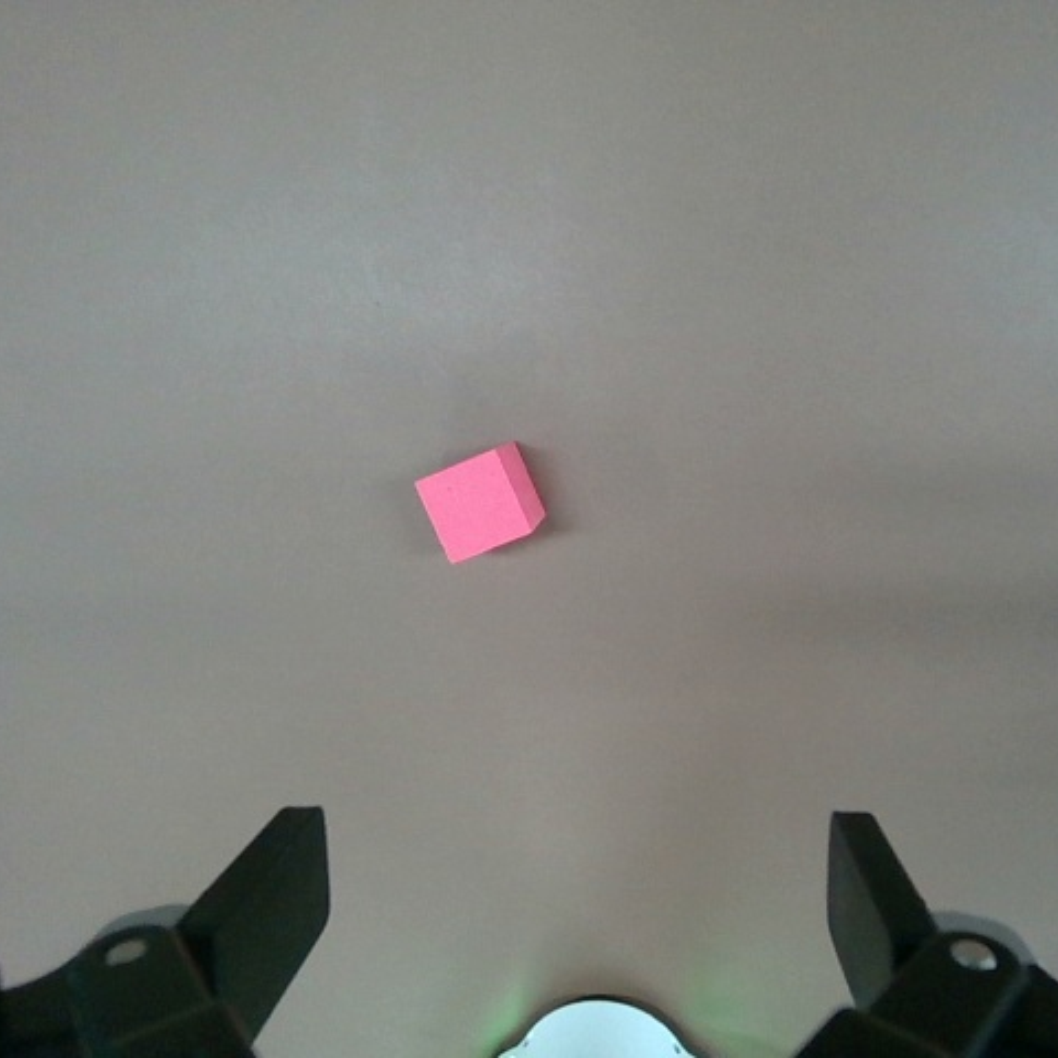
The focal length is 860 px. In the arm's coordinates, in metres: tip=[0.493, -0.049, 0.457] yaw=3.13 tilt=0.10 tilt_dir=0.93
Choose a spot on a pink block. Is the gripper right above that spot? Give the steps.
Pink block: at (479, 501)
Going straight down, the gripper lands at: (654, 516)
Offset right in the image ≈ -0.113 m
Offset up in the image ≈ 0.021 m
Image right, in the arm's axes = (cos(yaw), sin(yaw)) = (cos(3.13), sin(3.13)) = (-1.000, 0.012)
Image up, in the arm's axes = (-sin(yaw), cos(yaw)) = (-0.012, -1.000)
Move = offset right × image right + offset up × image up = -0.113 × (-1.000, 0.012) + 0.021 × (-0.012, -1.000) = (0.113, -0.022) m
Goal = tip + move = (0.493, -0.049) + (0.113, -0.022) = (0.606, -0.071) m
Distance to move = √(0.113² + (-0.022)²) = 0.115 m
Lined up (within 0.02 m)? 0.115 ≥ 0.02, so no
